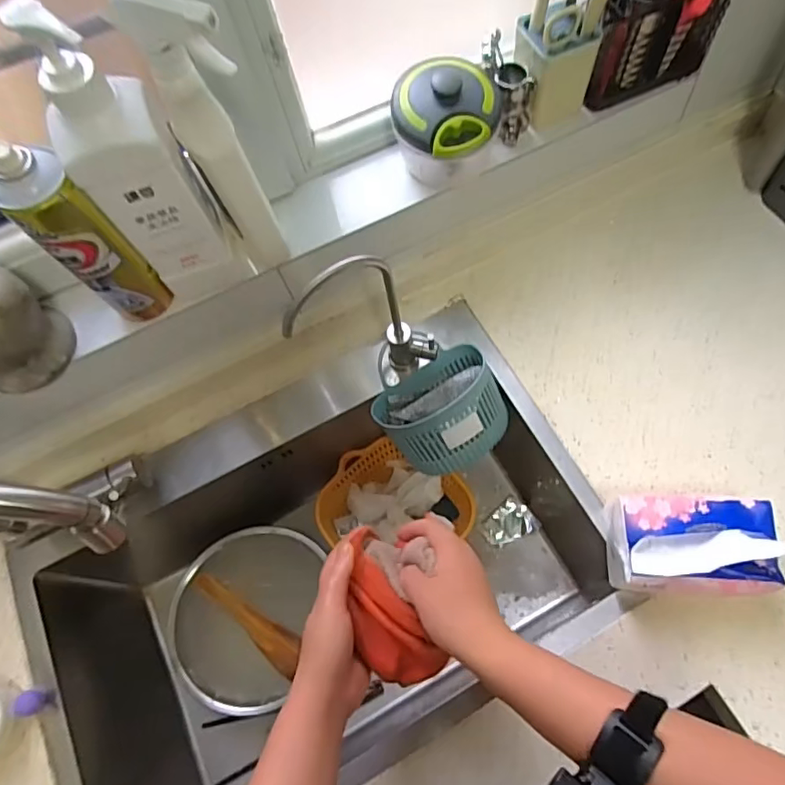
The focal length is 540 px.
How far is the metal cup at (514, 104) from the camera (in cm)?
64.3
